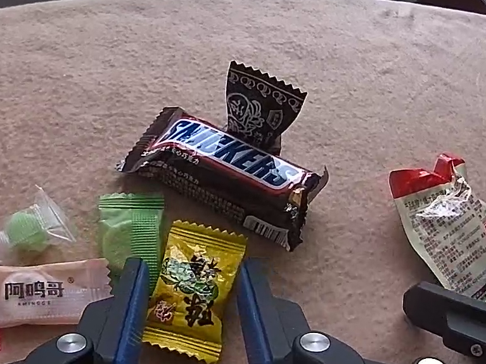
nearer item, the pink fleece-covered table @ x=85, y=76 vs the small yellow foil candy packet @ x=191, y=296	small yellow foil candy packet
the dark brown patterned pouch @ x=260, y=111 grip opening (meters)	0.026
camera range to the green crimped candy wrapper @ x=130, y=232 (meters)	0.136
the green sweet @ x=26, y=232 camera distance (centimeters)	12.2
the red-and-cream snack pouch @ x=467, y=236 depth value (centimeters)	14.3
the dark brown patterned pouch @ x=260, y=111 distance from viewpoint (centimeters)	13.9
